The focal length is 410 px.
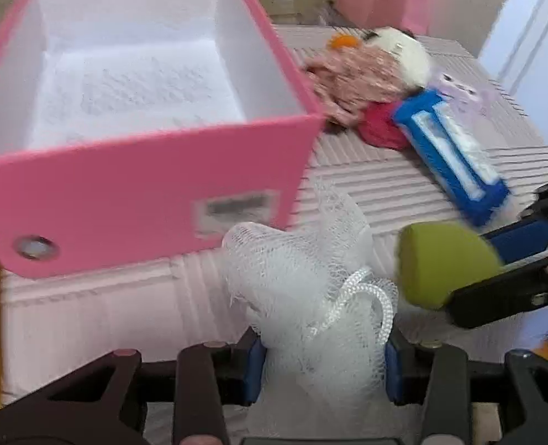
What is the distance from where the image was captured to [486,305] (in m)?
0.148

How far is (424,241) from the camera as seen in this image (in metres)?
0.164

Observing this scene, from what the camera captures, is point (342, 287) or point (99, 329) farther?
point (99, 329)

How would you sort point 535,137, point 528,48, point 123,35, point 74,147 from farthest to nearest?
point 528,48 > point 535,137 > point 123,35 > point 74,147

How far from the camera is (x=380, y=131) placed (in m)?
0.358

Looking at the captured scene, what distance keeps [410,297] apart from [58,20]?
0.427m

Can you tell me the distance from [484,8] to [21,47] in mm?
789

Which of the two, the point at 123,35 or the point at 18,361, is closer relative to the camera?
the point at 18,361

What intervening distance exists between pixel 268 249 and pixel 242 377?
0.170 feet

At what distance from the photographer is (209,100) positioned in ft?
1.229

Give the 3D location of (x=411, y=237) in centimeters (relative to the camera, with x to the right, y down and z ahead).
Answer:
(5.8, 0.6, 16.8)

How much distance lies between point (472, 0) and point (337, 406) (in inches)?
33.77

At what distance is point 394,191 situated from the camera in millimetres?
341

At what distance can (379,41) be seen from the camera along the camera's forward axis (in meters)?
0.391

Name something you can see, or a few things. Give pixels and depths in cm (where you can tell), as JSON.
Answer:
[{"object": "pink flowered cloth", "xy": [352, 80], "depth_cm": 33.4}, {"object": "sponge", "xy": [441, 273], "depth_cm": 16.0}, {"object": "bench", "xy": [181, 287], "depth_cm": 26.1}, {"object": "open pink box", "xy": [131, 199], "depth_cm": 21.4}, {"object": "white fluffy toy", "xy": [402, 55], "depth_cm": 37.8}, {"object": "white mesh bath puff", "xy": [314, 287]}]

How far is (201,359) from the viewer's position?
0.100 meters

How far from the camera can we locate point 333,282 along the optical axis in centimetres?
13.8

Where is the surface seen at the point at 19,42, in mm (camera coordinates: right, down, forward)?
(-223, -153, 279)
